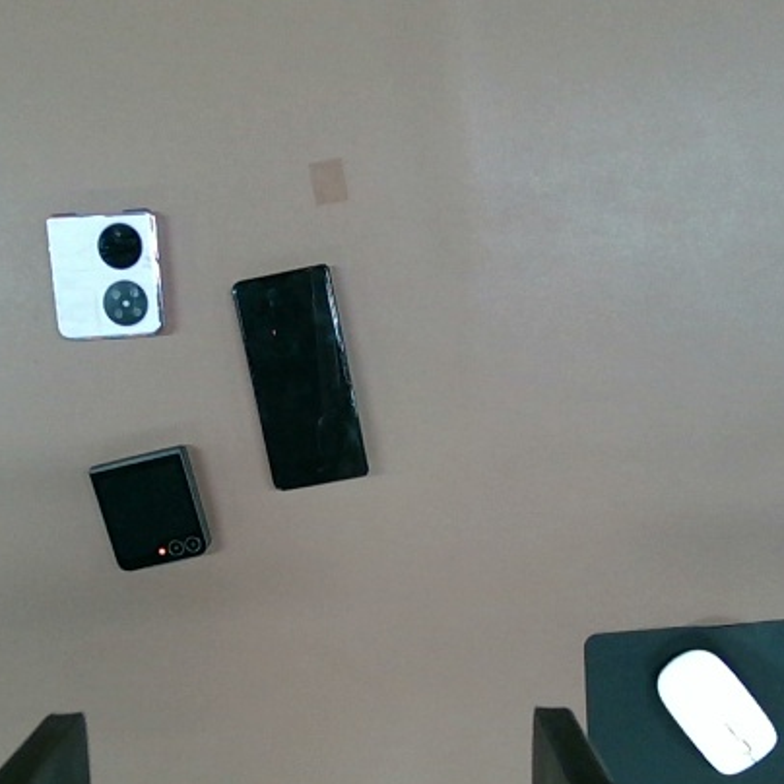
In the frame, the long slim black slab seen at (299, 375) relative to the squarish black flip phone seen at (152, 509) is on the right.
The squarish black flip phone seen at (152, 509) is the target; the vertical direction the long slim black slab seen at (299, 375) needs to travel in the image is down.
